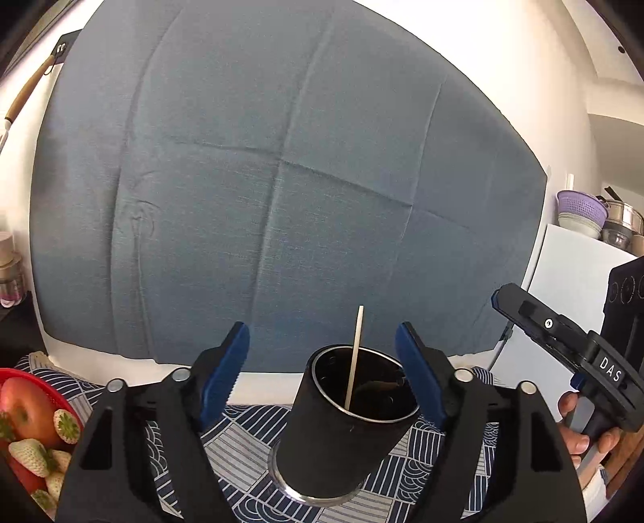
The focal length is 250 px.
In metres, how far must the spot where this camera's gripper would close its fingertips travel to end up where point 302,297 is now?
0.205

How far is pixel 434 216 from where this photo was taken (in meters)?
0.372

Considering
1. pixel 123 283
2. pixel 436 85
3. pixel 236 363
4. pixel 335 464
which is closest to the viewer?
pixel 236 363

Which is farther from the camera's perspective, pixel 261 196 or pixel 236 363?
pixel 261 196

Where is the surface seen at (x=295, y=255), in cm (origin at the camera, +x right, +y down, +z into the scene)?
(-3.2, -0.8, 31.0)

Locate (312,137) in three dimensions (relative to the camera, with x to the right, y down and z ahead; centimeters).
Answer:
(-1.0, -15.0, 27.2)

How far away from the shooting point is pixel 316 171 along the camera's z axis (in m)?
0.286

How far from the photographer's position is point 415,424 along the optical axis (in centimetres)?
31.9

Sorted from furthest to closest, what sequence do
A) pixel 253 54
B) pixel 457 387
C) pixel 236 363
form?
pixel 253 54 → pixel 236 363 → pixel 457 387

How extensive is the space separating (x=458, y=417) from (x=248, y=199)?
10.78 inches

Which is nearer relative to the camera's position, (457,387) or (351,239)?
(457,387)

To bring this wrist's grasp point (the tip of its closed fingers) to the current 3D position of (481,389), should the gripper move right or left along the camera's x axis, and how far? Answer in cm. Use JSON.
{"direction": "right", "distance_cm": 5.7}

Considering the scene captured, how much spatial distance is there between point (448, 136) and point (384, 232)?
0.688ft

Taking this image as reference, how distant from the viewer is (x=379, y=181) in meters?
0.320

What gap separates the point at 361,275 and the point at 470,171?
290 millimetres

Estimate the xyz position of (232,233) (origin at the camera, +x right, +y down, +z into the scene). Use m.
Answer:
(-0.103, -0.032, 0.275)

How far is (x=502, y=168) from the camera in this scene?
41.4 centimetres

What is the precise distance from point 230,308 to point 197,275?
0.206 feet

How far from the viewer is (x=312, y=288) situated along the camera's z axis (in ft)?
1.097

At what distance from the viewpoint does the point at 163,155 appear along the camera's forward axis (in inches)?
8.62

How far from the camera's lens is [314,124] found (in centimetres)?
26.8

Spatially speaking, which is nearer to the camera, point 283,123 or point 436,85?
point 283,123

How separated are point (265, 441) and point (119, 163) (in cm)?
37.8

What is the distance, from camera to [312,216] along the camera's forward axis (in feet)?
0.992

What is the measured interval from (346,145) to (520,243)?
58.5 cm

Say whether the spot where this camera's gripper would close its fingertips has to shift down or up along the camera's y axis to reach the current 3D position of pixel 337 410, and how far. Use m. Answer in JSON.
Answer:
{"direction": "down", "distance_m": 0.065}

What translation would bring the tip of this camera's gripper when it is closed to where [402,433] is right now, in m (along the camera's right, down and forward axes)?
(0.064, 0.101, 0.022)
